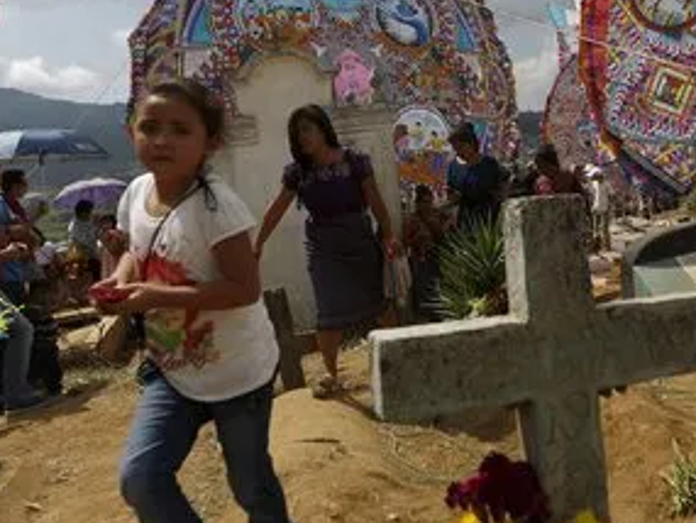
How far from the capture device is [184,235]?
2.60 m

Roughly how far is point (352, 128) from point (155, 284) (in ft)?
17.4

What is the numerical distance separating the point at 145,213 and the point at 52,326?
479 centimetres

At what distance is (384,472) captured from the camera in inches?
157

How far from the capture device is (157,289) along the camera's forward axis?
8.15 feet

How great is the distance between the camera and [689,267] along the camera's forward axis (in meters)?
5.96

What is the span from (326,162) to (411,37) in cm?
1120

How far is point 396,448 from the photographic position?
448 centimetres

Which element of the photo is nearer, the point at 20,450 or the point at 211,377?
the point at 211,377

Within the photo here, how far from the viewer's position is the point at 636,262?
6048 millimetres

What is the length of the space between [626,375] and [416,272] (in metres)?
5.33

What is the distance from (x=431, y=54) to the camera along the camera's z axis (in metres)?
15.7

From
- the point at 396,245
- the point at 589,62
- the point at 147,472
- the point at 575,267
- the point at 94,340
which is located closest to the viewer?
the point at 575,267

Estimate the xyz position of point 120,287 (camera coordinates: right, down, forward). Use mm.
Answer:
(-619, 65, 2497)

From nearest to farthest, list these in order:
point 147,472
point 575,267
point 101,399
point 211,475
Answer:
point 575,267 → point 147,472 → point 211,475 → point 101,399

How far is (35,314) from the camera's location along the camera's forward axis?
22.8ft

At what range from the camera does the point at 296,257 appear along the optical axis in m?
8.07

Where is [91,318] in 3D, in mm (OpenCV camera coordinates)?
(-2827, 616, 10165)

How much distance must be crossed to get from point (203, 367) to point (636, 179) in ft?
36.8

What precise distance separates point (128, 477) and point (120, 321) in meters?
5.19

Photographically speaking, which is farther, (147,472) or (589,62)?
(589,62)

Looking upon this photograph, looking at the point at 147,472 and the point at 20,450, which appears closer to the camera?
the point at 147,472

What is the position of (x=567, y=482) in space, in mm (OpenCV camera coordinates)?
(531, 530, 2064)
